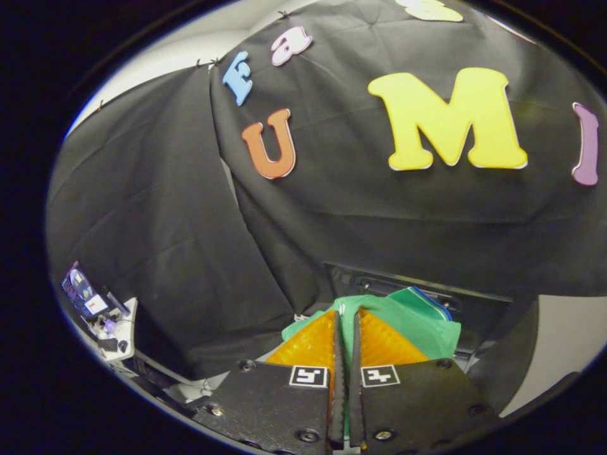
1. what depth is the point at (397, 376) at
49 mm
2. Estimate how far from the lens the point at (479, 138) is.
290 mm
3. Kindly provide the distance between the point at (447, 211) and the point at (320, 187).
435 mm
